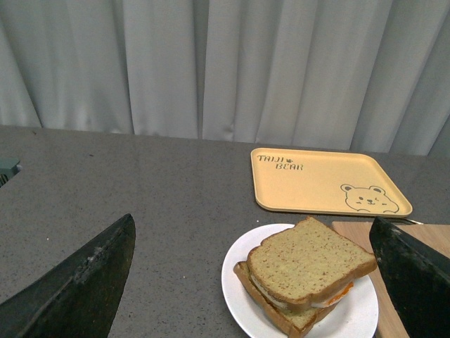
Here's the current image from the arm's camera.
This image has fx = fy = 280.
The plate at column 354, row 318 lies at roughly 33.7 cm from the camera.
Measured sideways from the fingers, the position of the plate at column 354, row 318 is 14.8 cm right.
For the fingers to point right at the plate at column 354, row 318, the wrist-cam view says move down.
